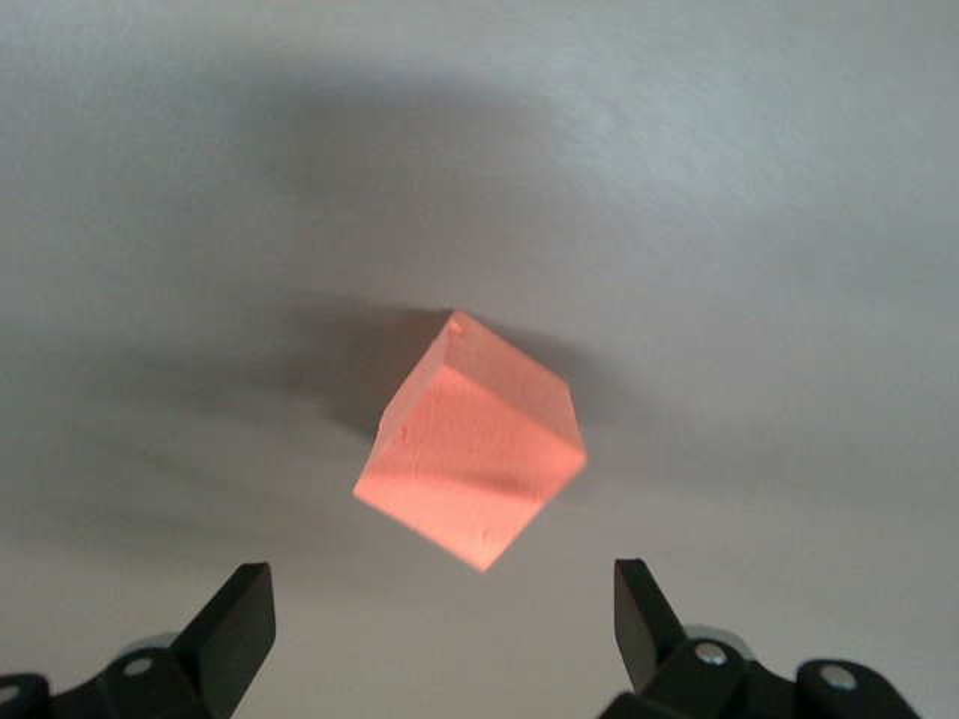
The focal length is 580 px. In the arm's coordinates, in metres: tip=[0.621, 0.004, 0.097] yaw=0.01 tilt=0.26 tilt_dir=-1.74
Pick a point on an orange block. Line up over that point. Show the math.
Orange block: at (477, 445)
Going straight down, the gripper lands at: (454, 503)
Gap right in the picture ~ 0.007 m
Gap up in the picture ~ 0.021 m
Picture right, in the arm's axes = (cos(yaw), sin(yaw)) = (cos(0.01), sin(0.01)) = (1.000, 0.010)
Picture up, in the arm's axes = (-sin(yaw), cos(yaw)) = (-0.010, 1.000)
Move = gap right * picture right + gap up * picture up = 0.007 * (1.000, 0.010) + 0.021 * (-0.010, 1.000) = (0.007, 0.021) m
Target = tip + move = (0.621, 0.004) + (0.007, 0.021) = (0.628, 0.025) m
Distance to move = sqrt(0.007**2 + 0.021**2) = 0.022 m
Lined up before moving (within 0.02 m)? 0.022 >= 0.02, so no
